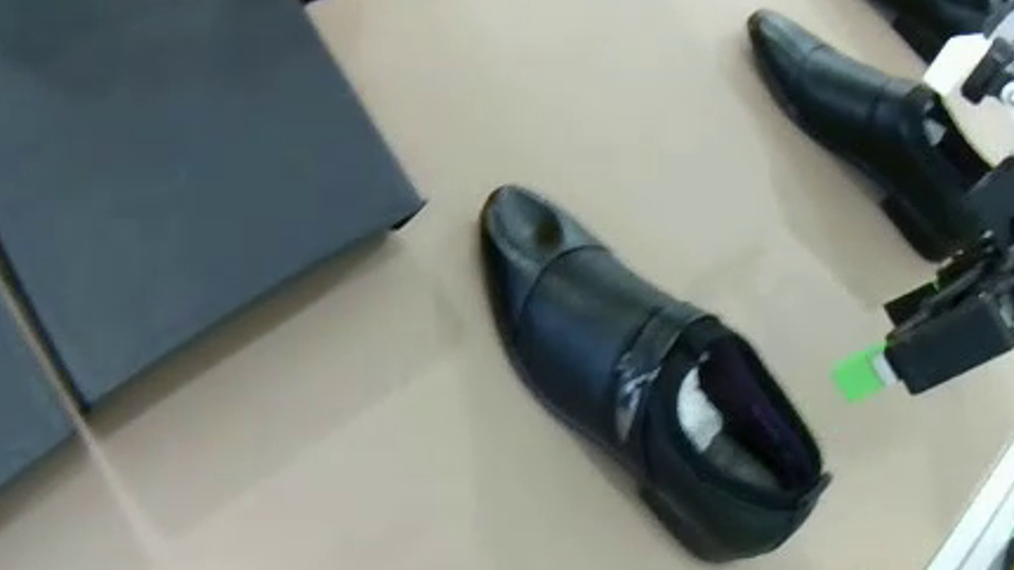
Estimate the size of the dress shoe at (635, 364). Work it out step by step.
Physical size: about 26.5 cm
Edge pixels: (483, 212), (798, 527)
Size in pixels = sqrt((798 - 483)^2 + (527 - 212)^2) = 445 px
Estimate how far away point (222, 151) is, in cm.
41.4
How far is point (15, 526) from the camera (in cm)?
37.7
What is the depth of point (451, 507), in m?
0.472
